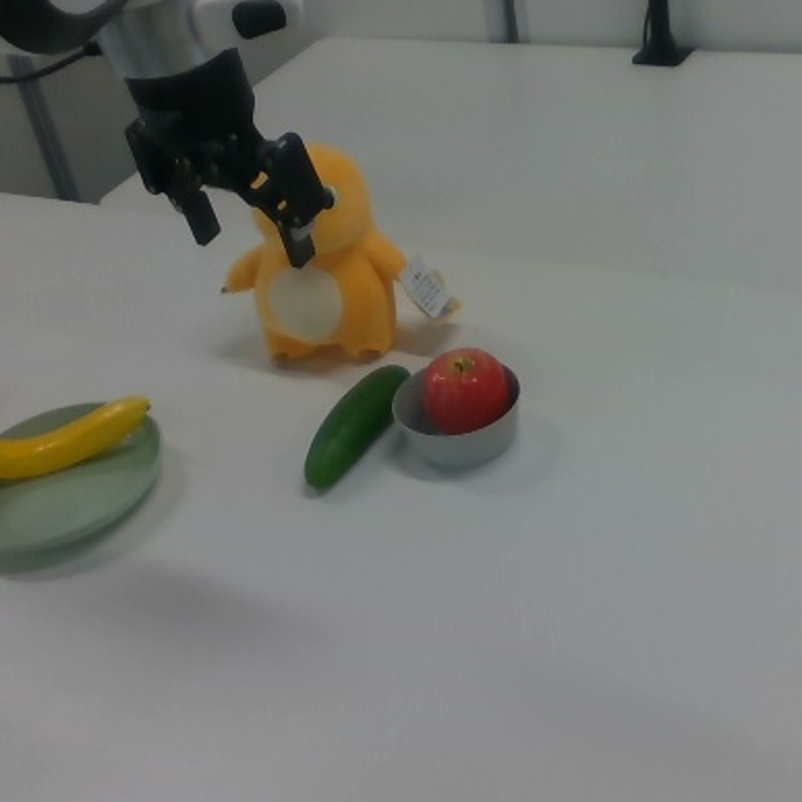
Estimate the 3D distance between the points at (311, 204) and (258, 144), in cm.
5.4
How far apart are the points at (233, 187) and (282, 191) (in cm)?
4.1
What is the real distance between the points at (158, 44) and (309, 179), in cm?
13.5
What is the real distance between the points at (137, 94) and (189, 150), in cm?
6.5
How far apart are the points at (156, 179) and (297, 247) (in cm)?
12.0
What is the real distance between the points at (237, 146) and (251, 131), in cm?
1.4
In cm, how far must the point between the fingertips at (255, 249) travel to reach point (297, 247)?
5.4
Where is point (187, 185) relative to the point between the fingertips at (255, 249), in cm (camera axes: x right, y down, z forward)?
-4.1, -4.3, -3.7
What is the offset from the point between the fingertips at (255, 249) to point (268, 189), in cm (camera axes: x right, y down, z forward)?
2.0, -3.8, -6.3
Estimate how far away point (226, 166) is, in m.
0.850
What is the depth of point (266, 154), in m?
0.823
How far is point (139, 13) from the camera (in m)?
0.755
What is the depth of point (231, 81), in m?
0.816
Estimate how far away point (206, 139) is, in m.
0.821
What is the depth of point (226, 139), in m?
0.837
